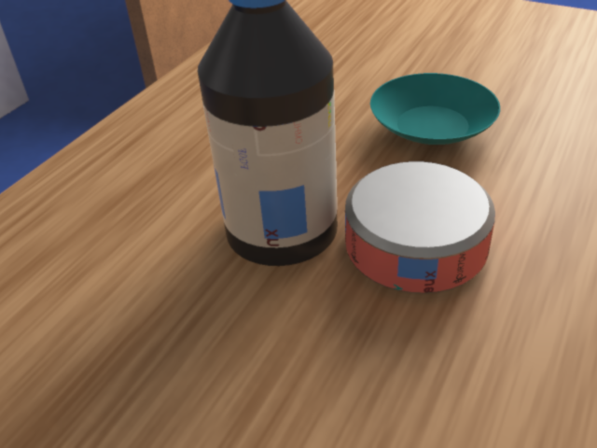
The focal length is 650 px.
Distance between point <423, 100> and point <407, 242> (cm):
19.6 centimetres
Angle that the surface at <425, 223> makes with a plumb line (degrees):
90°
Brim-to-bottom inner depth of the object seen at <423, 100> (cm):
1.8 centimetres
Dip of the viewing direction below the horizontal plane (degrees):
40°
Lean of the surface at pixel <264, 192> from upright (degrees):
0°
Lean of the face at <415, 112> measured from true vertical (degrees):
88°
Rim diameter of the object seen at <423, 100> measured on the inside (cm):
9.2 centimetres
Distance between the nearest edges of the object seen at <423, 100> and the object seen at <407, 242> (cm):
4.0 centimetres
